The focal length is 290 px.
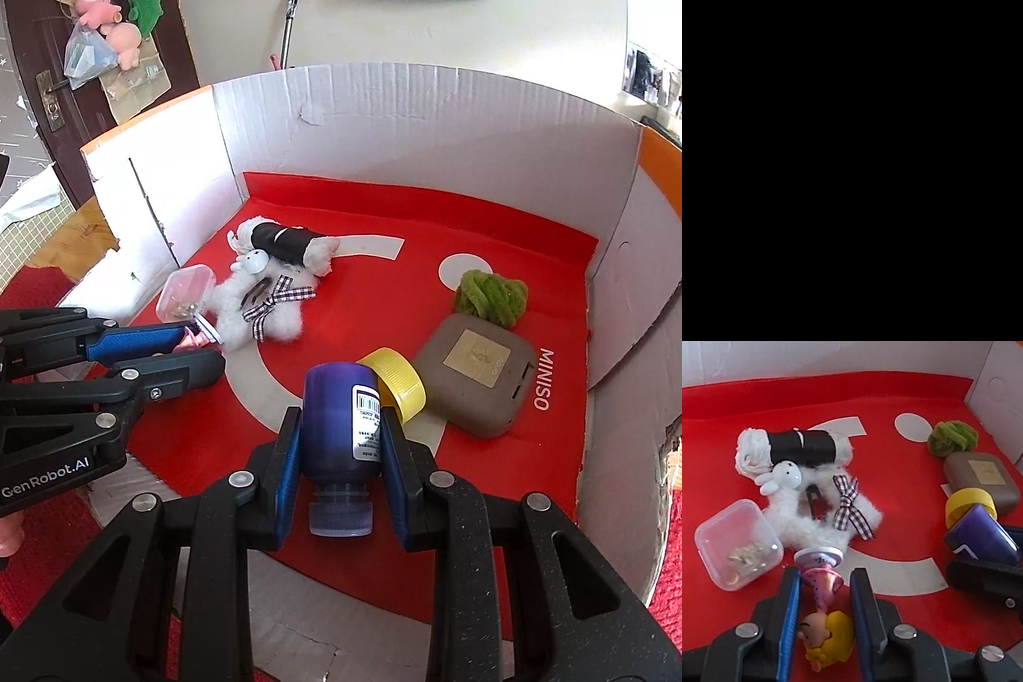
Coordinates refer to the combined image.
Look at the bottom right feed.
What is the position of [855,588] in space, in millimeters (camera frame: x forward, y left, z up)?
(106, -2, -29)

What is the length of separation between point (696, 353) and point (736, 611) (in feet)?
0.500

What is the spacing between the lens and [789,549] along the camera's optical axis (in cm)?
13.4

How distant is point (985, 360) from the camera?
0.731 feet

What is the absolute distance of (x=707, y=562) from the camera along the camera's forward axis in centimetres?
11.2

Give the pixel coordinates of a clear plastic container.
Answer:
[737, 546]

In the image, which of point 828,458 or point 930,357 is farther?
point 930,357

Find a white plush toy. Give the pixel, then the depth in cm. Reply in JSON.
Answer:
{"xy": [806, 502], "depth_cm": 14.3}

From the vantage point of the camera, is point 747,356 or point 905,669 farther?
point 747,356

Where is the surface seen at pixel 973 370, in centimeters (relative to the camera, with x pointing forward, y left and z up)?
(23.0, -11.5, 12.8)

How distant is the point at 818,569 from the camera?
0.115m

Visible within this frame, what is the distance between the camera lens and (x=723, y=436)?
0.173 m

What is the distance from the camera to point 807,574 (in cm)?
11.6

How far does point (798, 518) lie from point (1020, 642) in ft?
0.436

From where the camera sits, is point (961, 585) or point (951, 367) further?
point (951, 367)

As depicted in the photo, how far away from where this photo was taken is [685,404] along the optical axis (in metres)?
0.162

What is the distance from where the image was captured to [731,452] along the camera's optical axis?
0.545 ft

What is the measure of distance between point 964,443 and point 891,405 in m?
0.074

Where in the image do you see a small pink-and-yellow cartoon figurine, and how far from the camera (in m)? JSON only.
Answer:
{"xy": [825, 620], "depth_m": 0.104}

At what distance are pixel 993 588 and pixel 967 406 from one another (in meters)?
0.202
